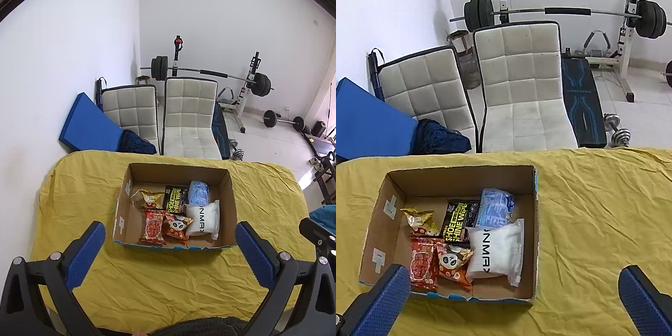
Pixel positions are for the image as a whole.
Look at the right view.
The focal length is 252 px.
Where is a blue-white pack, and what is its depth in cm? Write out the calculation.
Pixel: (495, 208)
Opposite edges: (480, 206), (511, 213)
Size in the image = √((511 - 480)² + (213 - 206)²) = 32 px
Actual size ≈ 6.9 cm
Distance from the camera = focal length · actual size / size in the image = 252 · 6.9 / 32 = 54.3 cm
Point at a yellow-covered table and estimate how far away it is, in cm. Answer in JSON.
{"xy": [617, 228], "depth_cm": 51.0}
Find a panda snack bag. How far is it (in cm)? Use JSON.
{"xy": [453, 265], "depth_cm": 44.4}
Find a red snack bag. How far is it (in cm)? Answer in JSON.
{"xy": [422, 265], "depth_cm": 47.3}
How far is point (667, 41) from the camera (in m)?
1.718
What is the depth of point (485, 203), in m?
0.527
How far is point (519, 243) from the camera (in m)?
0.466
